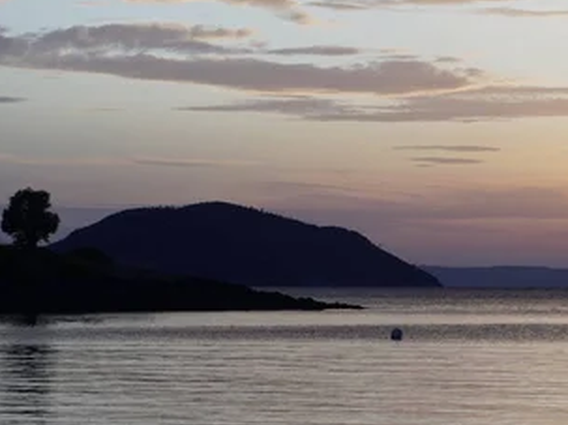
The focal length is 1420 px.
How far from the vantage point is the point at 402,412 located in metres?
47.6

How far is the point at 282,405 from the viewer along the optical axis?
50820 millimetres

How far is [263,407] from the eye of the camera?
50.0 metres

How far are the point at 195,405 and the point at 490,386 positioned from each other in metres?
15.3

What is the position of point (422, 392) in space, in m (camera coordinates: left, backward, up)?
(-5.65, -57.37, -7.34)

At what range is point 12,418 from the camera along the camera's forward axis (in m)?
45.6

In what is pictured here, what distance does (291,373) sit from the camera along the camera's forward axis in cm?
7003

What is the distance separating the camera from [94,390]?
5834 cm

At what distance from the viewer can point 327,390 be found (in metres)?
58.6

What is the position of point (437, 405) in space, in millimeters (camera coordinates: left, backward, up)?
(-5541, -50716, -6973)

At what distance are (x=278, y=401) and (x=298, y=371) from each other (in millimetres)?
19194

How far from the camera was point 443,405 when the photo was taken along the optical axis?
166 ft

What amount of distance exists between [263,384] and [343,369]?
41.8 ft

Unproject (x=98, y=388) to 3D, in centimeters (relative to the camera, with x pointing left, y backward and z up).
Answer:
(772, -5937, -735)

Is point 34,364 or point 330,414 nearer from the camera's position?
point 330,414

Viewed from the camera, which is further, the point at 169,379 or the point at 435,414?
the point at 169,379

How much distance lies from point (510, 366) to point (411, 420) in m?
33.3

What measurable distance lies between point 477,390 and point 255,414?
14.6 m

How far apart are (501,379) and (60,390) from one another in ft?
67.8

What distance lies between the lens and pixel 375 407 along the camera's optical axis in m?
50.2
